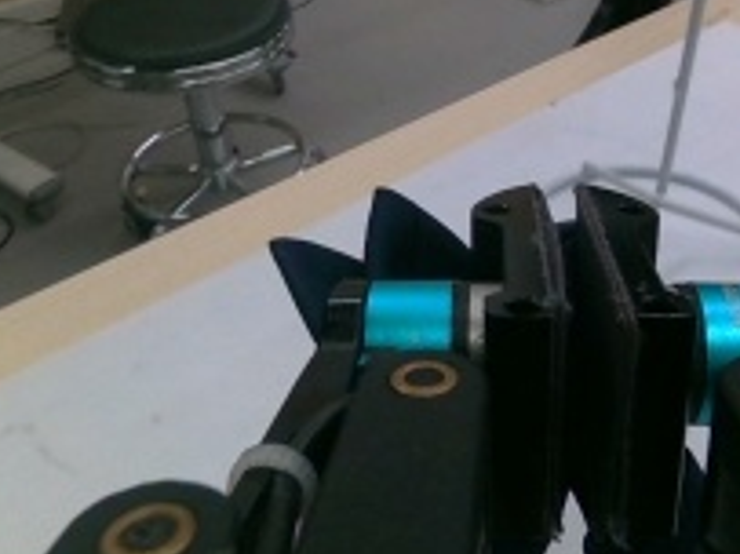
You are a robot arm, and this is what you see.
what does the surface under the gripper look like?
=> it's a white tabletop with a light wood-coloured edge.
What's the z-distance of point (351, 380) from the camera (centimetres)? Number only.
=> 8.4
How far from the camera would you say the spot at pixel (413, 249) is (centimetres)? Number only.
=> 14.8
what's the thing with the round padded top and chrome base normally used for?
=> it's a stool, so it's normally used for sitting on.
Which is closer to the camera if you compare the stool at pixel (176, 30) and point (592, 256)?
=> point (592, 256)
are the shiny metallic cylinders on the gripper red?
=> no, they're a bright turquoise blue.
